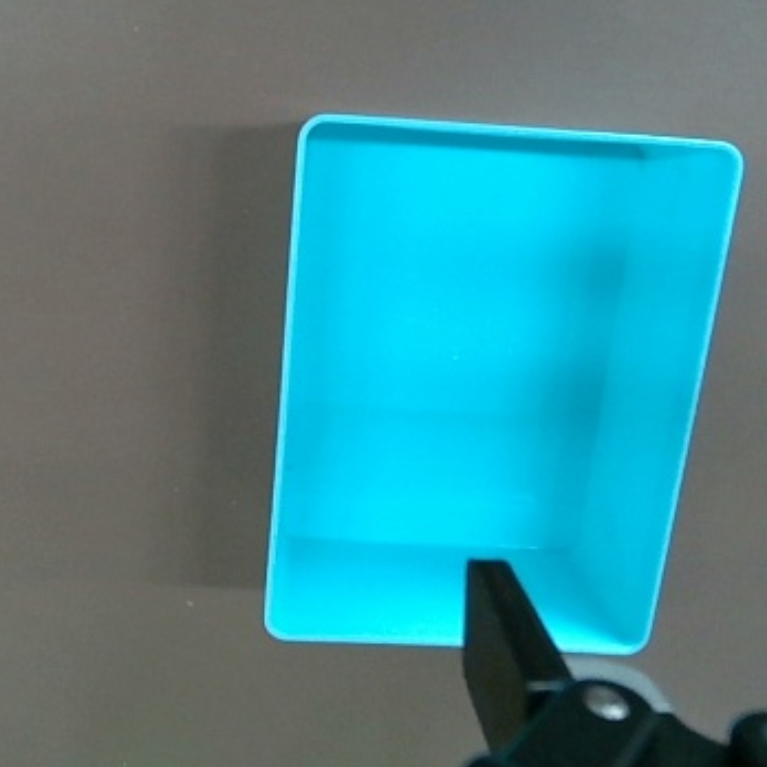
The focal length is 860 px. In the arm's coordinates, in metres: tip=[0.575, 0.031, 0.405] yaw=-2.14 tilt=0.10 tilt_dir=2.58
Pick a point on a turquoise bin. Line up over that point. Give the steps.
Turquoise bin: pixel (505, 287)
Where the gripper would land: (254, 227)
Offset right in the image ≈ 0.168 m
Offset up in the image ≈ -0.043 m
Image right, in the arm's axes = (cos(yaw), sin(yaw)) = (cos(-2.14), sin(-2.14)) = (-0.539, -0.842)
Image up, in the arm's axes = (-sin(yaw), cos(yaw)) = (0.842, -0.539)
Move = offset right · image right + offset up · image up = 0.168 · (-0.539, -0.842) + (-0.043) · (0.842, -0.539) = (-0.127, -0.118) m
New position = tip + move = (0.575, 0.031) + (-0.127, -0.118) = (0.448, -0.087) m
Distance to move = √((-0.127)² + (-0.118)²) = 0.173 m
Already lined up (within 0.02 m)? 0.173 ≥ 0.02, so no
